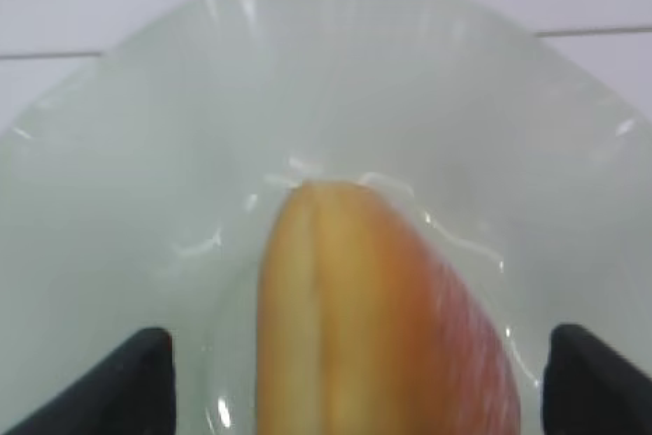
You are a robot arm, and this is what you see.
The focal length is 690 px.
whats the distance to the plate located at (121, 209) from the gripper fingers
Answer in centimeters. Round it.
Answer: 13
